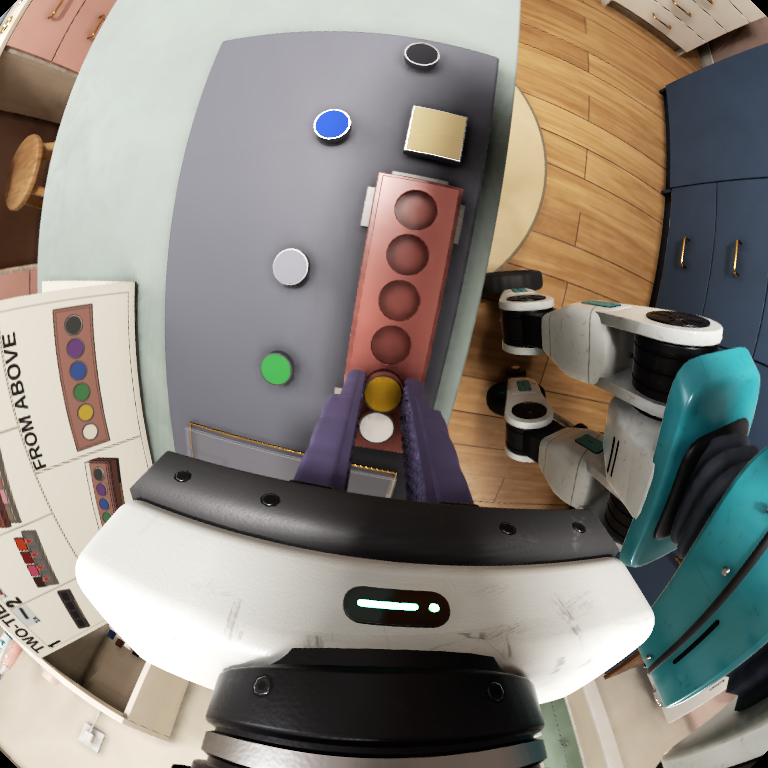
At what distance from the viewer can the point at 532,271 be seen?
0.815 m

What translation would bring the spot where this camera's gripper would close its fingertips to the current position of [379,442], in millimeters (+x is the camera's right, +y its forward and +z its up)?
(-3, 22, -38)

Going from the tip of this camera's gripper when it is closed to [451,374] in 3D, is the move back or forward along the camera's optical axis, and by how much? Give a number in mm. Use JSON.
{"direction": "forward", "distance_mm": 48}

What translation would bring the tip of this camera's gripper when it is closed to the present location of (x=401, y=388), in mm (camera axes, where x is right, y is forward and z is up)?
(12, -5, 2)

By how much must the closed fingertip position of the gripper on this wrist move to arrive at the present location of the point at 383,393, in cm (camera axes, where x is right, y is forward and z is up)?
(0.0, -0.5, -0.1)

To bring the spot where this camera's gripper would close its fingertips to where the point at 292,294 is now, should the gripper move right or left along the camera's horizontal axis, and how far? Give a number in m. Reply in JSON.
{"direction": "left", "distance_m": 0.066}

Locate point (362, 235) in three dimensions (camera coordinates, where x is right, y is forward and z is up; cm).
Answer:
(-1.5, 20.7, 10.4)

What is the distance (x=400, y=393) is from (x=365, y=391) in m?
0.022

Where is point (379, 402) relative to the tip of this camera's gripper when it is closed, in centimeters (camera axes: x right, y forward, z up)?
(-0.2, -0.2, -0.7)

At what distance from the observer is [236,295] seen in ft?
0.724

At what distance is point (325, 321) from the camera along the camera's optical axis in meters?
0.228

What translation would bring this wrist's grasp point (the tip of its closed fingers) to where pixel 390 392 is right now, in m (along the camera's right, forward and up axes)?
(0.005, -0.005, 0.000)

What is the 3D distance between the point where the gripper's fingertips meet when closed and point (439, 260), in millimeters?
92

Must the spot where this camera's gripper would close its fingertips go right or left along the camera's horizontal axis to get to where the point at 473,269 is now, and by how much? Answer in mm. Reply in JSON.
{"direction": "right", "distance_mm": 69}

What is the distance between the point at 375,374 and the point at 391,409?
25mm

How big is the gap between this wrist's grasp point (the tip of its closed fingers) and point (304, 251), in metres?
0.114

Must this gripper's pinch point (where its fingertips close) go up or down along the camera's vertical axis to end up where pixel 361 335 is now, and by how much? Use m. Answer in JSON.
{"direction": "up", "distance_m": 0.037}

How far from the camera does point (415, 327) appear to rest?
20.5 centimetres

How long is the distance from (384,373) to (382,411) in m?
0.025

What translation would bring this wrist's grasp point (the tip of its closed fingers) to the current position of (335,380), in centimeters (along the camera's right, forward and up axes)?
(-3.7, 3.6, 0.8)
